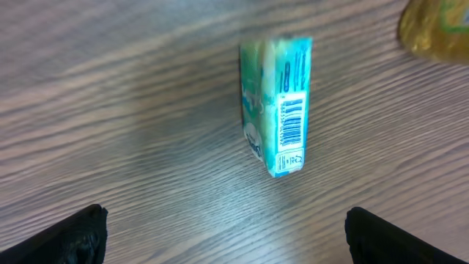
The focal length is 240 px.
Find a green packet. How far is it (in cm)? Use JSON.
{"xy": [275, 59], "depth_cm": 11.6}
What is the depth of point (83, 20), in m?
0.145
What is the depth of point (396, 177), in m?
0.216
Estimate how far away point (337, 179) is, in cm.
20.9
